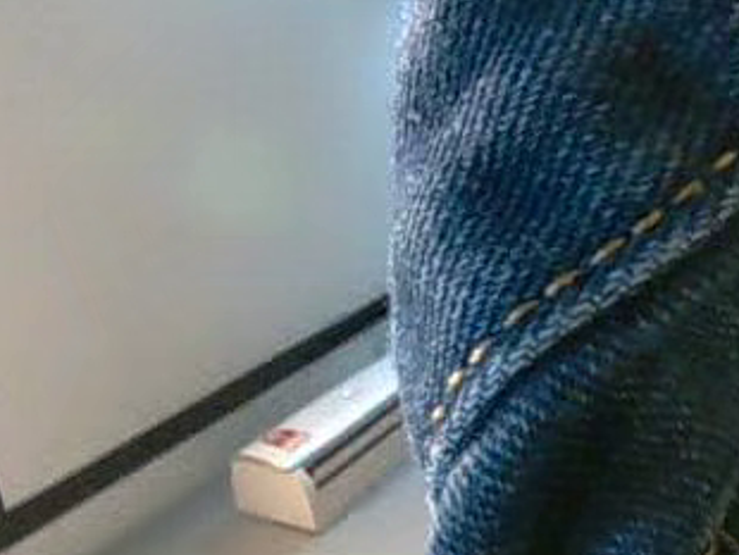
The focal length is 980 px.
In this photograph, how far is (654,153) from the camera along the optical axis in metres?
0.058

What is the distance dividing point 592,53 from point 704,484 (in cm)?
2.8

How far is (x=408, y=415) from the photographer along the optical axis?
0.070 m

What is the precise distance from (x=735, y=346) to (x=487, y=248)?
1.7 cm

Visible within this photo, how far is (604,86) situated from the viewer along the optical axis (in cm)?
5.9

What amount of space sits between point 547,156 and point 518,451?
19 millimetres

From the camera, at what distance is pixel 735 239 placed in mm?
58

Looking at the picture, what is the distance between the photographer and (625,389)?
57 mm

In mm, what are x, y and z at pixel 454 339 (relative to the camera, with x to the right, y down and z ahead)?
(6, 4, 64)

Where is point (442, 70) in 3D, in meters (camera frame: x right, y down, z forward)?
(0.005, -0.014, 0.066)

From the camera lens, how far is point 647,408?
0.188ft

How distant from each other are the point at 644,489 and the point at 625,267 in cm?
1.4

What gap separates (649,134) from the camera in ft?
0.192

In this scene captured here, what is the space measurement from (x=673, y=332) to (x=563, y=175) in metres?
0.012

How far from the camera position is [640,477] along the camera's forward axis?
2.29 inches

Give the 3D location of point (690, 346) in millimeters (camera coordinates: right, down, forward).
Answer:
(20, 4, 57)

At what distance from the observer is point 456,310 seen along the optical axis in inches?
2.51
